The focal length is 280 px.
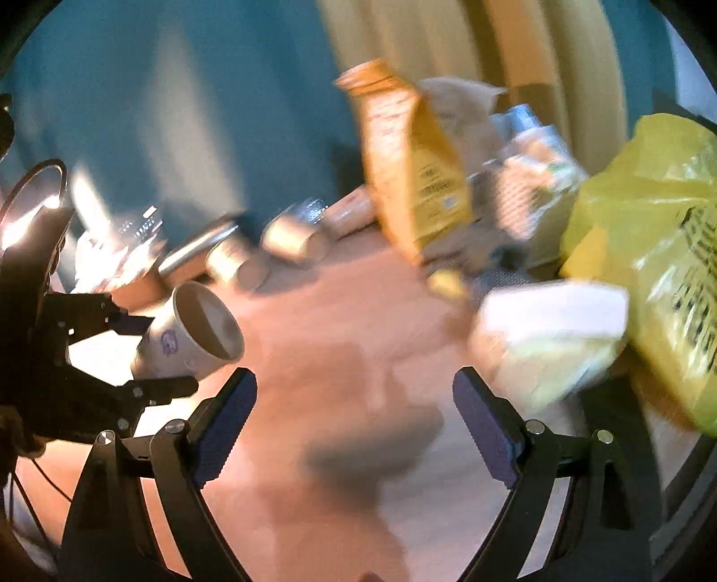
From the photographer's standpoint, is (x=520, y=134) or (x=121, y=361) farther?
(x=121, y=361)

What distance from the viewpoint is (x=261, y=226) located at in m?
0.506

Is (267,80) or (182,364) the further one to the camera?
(267,80)

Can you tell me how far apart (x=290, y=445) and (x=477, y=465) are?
151mm

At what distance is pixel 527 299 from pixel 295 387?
0.217 metres

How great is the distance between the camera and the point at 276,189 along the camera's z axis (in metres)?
0.472

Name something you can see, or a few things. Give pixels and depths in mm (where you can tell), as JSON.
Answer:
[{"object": "yellow paper bag", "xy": [417, 179], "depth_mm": 293}, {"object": "brownish table", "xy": [341, 358], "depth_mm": 270}, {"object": "white packet", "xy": [551, 331], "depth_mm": 164}, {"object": "yellow plastic bag", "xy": [650, 251]}]

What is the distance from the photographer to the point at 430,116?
0.246m

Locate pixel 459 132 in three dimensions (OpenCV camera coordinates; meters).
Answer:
(0.133, -0.207, 0.292)

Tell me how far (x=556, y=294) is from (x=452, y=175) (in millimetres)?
198

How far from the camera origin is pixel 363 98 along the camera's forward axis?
31.0 centimetres

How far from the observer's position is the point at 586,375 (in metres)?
0.157

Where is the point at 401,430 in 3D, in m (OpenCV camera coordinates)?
(0.037, 0.108, 0.199)

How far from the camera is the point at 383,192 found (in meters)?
0.366

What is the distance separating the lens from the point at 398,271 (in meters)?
0.360

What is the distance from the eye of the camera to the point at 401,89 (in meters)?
0.224

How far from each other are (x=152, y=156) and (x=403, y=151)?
0.464 m

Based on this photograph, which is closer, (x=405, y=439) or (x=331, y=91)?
(x=405, y=439)
